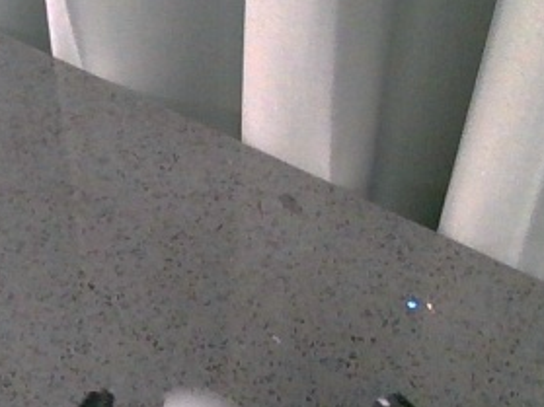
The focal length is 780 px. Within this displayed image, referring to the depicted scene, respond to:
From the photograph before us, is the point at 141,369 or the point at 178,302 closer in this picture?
the point at 141,369

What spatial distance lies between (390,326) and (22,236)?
0.171m

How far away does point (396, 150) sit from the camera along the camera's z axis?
404 mm

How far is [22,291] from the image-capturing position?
0.324 meters

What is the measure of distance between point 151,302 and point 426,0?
177 mm

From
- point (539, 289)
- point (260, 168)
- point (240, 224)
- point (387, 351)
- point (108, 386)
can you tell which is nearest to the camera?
point (108, 386)

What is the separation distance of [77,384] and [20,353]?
29mm

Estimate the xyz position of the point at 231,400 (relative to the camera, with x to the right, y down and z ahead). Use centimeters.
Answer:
(-1.5, 7.3, 28.6)

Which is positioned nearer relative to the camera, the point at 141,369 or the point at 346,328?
the point at 141,369

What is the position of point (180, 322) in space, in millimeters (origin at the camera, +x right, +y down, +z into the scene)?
(-38, 49, 316)

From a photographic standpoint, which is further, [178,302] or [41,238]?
[41,238]

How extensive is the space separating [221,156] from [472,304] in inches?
5.97

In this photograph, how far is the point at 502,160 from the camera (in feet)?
1.079

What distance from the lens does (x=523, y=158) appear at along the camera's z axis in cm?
32.1

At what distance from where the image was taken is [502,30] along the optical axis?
306 mm

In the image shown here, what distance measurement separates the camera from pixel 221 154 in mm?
416

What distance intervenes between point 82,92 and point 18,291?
17.1 cm

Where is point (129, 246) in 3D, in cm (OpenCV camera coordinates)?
(-6.6, 2.0, 35.3)

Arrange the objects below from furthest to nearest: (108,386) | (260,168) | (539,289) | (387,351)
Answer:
(260,168), (539,289), (387,351), (108,386)

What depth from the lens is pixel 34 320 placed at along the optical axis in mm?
310

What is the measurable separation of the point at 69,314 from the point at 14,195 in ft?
0.301

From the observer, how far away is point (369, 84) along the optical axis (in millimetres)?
376

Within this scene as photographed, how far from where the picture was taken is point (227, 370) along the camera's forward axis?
0.298 metres
